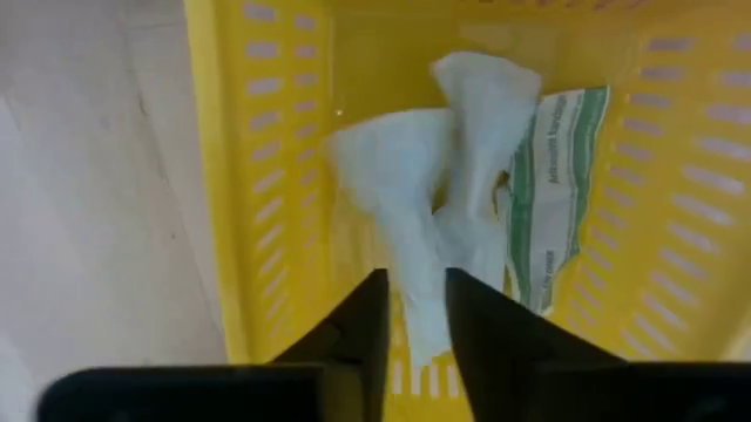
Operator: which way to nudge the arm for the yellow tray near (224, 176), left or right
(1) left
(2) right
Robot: (1) left
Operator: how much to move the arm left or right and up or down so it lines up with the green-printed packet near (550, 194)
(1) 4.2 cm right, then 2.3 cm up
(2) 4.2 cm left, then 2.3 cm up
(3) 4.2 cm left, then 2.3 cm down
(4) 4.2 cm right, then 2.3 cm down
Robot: (1) 4.2 cm right, then 2.3 cm up
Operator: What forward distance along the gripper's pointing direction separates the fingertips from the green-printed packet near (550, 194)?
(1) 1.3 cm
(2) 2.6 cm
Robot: (1) 1.3 cm
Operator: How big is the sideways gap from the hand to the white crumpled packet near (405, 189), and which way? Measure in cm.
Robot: 0.3 cm left
